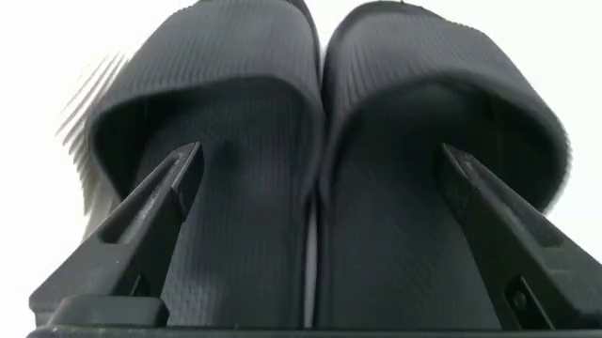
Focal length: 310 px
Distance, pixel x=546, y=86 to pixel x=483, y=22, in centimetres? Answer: Approximately 7.7 cm.
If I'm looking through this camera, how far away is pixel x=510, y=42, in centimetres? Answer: Approximately 15.5 cm.
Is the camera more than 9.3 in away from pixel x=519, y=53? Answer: No.
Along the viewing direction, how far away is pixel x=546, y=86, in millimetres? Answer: Approximately 185 mm.
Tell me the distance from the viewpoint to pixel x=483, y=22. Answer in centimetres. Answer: Approximately 14.6 cm.
